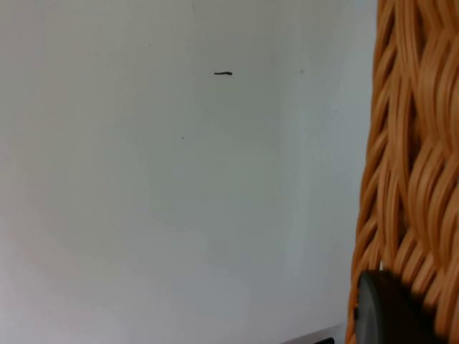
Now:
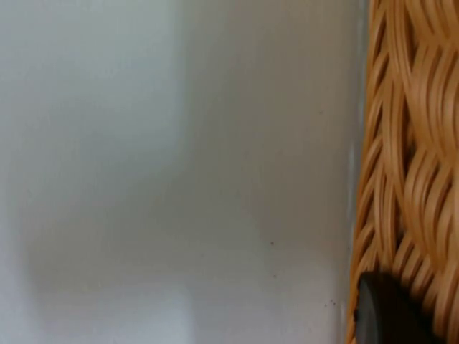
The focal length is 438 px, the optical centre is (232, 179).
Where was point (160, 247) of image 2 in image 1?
out of view
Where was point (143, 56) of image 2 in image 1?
out of view
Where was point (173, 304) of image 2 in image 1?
out of view
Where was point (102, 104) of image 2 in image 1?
out of view
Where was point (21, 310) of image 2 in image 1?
out of view
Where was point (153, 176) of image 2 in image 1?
out of view
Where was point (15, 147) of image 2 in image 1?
out of view
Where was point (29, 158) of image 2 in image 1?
out of view
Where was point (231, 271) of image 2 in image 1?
out of view
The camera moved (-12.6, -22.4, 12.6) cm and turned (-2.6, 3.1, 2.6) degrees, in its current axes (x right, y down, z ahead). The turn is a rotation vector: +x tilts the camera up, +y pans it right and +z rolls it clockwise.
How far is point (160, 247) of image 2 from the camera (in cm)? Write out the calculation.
Same point in image 1: out of view, so can't triangulate
Estimated depth ≈ 12.2 cm
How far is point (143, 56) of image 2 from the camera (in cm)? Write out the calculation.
Same point in image 1: out of view, so can't triangulate
Estimated depth ≈ 11.0 cm
